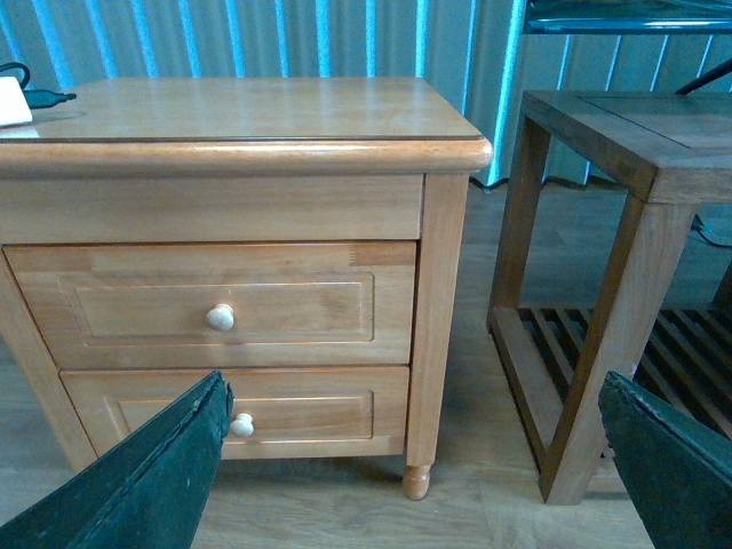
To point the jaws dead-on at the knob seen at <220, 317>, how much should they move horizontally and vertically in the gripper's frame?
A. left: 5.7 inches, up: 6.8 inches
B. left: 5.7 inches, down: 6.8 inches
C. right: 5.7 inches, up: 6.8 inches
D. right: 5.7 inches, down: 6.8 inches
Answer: B.
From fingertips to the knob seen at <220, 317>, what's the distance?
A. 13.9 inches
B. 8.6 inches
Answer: A.
